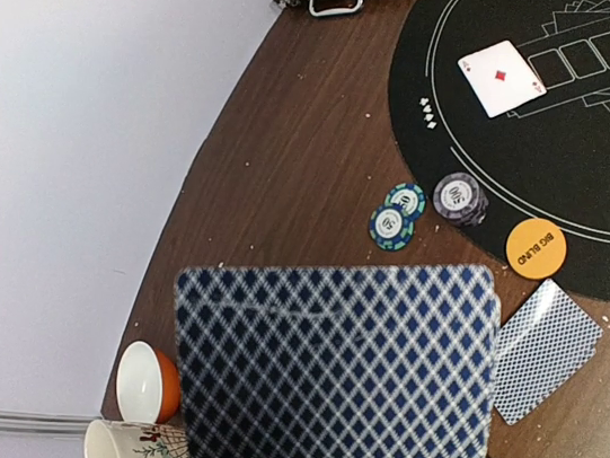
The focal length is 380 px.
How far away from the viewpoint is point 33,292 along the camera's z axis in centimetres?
46.8

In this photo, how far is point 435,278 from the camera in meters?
0.059

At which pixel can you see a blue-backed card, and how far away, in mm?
(338, 392), 59 mm

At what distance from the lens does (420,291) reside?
59 mm

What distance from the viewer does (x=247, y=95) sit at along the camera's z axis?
0.562 m

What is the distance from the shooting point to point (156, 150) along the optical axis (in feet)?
1.817

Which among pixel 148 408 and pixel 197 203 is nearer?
pixel 148 408

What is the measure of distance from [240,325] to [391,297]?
0.084 ft

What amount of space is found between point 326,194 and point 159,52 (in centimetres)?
34.9

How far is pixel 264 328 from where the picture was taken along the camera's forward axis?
61mm

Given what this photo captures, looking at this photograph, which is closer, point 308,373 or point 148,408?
point 308,373

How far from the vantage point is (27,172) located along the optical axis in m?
0.423

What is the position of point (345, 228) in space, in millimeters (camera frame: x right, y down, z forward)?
(40, -1, 373)

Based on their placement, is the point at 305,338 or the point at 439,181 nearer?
the point at 305,338

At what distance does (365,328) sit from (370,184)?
322mm

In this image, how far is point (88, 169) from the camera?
488mm

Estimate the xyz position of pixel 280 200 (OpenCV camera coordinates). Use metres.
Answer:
(-0.029, -0.033, 0.441)

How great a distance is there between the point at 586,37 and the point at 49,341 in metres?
0.814
